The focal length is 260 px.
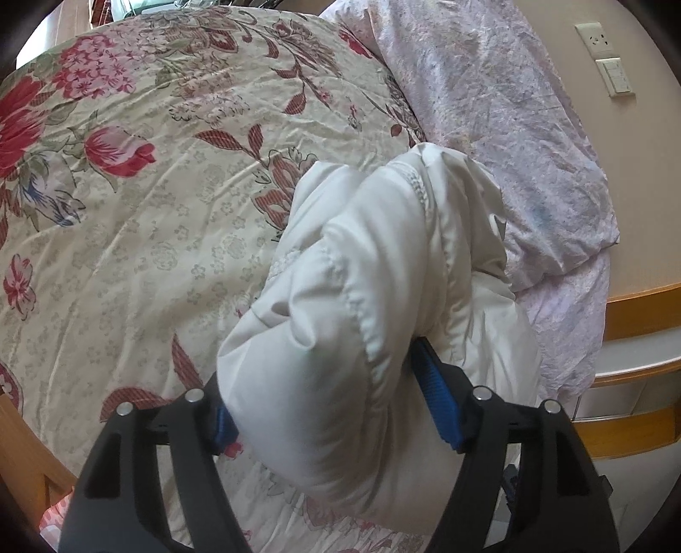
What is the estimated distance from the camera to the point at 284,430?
69 millimetres

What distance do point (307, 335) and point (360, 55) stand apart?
39.8cm

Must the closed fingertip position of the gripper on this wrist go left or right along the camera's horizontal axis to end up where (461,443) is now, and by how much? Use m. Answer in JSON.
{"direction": "right", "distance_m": 0.038}

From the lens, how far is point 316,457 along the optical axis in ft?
0.24

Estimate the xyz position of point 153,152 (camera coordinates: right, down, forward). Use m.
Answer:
(-0.105, -0.070, 0.108)

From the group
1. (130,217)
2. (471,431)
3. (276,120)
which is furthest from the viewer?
(276,120)

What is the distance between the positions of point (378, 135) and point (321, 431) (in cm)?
28.4

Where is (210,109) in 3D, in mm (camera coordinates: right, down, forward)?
(-85, -111, 132)

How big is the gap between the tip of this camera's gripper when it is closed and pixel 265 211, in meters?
0.09

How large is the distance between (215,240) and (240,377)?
84mm

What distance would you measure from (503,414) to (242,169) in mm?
180

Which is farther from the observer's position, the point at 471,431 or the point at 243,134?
the point at 243,134

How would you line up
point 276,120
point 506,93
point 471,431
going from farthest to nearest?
point 506,93, point 276,120, point 471,431

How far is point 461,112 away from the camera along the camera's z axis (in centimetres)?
30.5

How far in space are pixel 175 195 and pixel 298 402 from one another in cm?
12.2

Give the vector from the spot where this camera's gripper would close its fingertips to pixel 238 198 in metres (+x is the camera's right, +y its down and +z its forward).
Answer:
(-0.059, -0.080, 0.012)

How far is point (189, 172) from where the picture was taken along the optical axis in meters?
0.12

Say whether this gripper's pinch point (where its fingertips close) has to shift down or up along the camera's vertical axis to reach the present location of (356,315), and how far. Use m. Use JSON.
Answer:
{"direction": "up", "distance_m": 0.022}

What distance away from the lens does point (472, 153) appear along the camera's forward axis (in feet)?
1.07

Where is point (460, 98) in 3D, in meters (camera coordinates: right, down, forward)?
(0.186, -0.270, 0.297)

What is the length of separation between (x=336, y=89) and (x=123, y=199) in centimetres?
23.1

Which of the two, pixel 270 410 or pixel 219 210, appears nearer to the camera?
pixel 270 410

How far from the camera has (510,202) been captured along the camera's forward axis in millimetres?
350

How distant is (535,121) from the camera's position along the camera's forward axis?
28.6cm

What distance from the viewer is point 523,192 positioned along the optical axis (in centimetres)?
34.9

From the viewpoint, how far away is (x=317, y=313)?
7.7 cm
